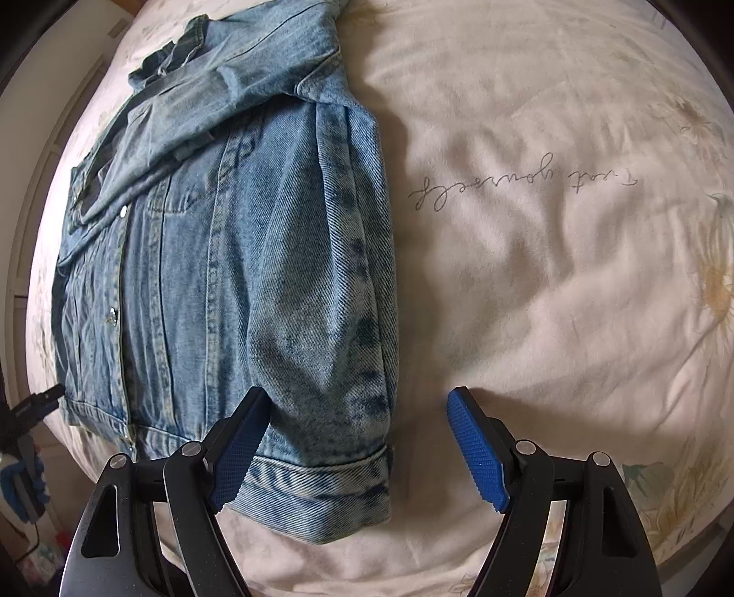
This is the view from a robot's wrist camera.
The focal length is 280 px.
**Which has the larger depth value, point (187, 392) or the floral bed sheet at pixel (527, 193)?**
point (187, 392)

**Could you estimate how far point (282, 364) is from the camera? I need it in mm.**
112 mm

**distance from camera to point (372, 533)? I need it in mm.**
133 mm

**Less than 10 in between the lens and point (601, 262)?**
yes

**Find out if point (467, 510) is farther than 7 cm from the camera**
yes

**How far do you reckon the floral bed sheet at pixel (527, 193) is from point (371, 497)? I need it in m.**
0.164 m

